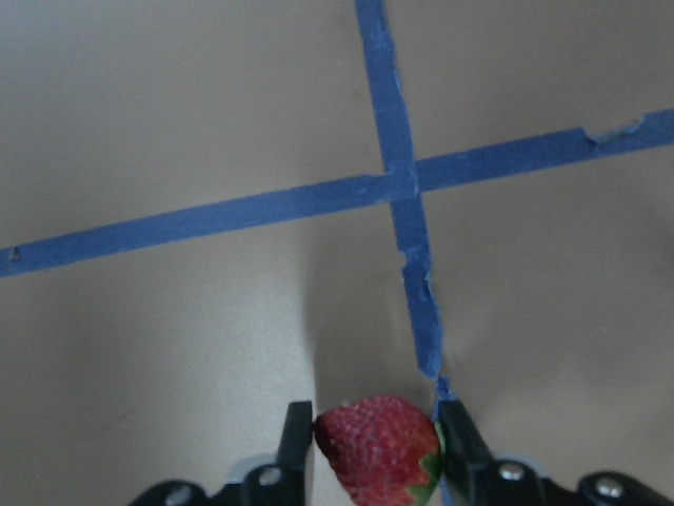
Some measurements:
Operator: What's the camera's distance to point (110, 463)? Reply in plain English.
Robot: The range from the camera to point (110, 463) is 0.179 metres.
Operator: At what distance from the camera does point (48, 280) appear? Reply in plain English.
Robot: Measured from the camera, point (48, 280) is 0.175 metres away.
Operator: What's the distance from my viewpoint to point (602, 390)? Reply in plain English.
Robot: From where the picture was taken, point (602, 390) is about 0.152 metres away.
